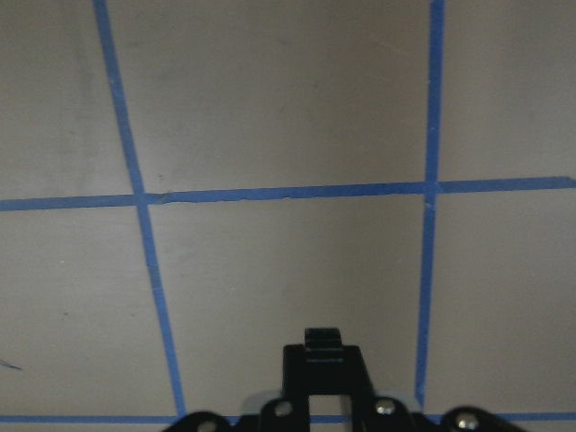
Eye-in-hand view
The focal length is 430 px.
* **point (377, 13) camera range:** 304 mm
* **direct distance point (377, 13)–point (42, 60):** 251 mm
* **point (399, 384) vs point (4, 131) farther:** point (399, 384)
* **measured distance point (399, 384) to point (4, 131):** 414 mm
